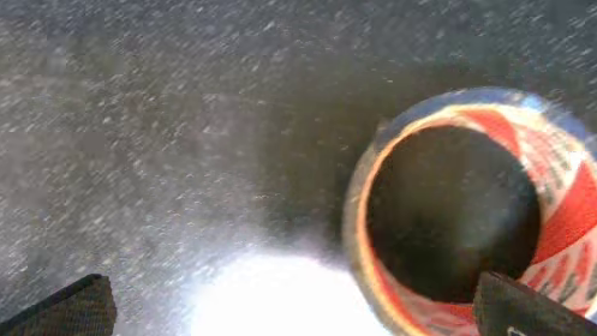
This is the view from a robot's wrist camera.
How much extra depth does the point at column 75, row 96 have over the tape roll @ column 575, row 219, in millimetres? Roughly is fine. Say it as you would aloud. -> seventy-nine millimetres
Range to the point at column 168, row 189, in millimetres? Roughly is fine. Say it as you would aloud. -> two hundred three millimetres
How far does the camera sit from the point at column 469, row 111, in millimetres? Roughly is fine. Say it as you would aloud. -> one hundred thirty-one millimetres
what is distance between the point at column 168, row 189 and the tape roll @ column 575, row 219
Use millimetres. Roughly is fine. Say it as you would aloud. -> one hundred seventy-six millimetres
